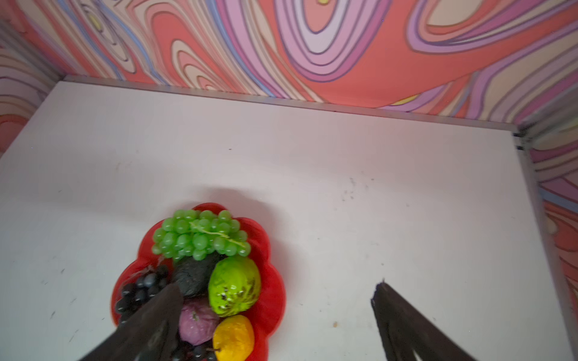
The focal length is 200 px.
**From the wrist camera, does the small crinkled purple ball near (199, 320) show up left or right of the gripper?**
Going by the photo, left.

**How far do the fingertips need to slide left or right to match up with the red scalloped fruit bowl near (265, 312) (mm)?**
15mm left or so.

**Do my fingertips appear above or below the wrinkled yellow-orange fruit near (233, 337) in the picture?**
The fingertips appear above the wrinkled yellow-orange fruit near (233, 337) in the picture.

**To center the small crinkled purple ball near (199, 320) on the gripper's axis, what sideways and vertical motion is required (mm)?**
Go 105mm left and 199mm down.

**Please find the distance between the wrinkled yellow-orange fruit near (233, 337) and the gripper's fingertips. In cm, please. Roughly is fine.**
approx 23cm

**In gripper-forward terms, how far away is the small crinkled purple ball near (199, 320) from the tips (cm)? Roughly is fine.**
Something like 11cm.

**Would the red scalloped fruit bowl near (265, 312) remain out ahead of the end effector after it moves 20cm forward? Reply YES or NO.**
NO.

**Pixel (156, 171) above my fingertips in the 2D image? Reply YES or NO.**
YES.

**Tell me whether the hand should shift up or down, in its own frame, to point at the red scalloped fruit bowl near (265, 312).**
It's down.

